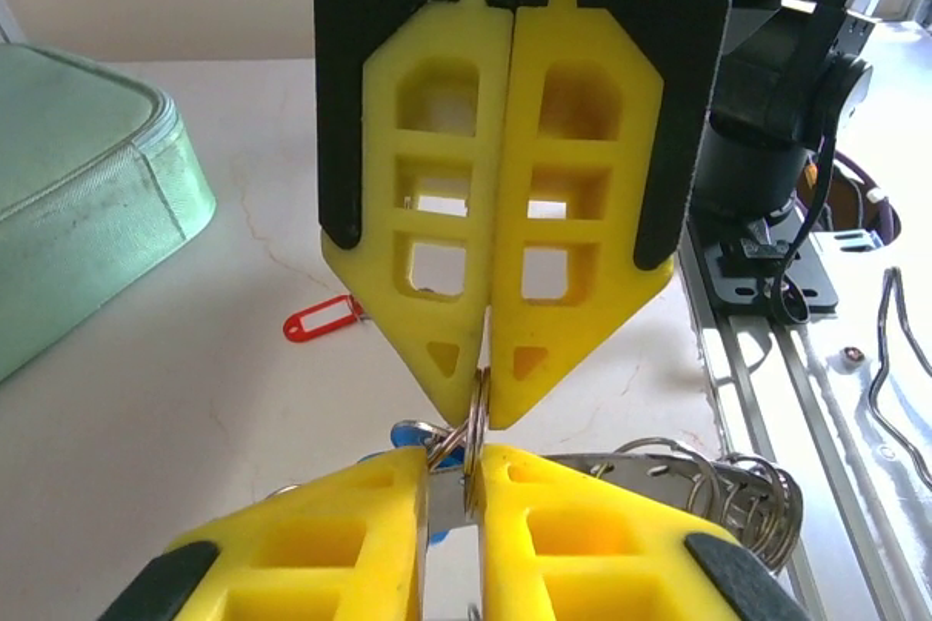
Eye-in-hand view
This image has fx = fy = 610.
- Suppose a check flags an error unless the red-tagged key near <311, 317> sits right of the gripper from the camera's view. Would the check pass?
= no
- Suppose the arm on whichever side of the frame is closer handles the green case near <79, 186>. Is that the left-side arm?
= yes
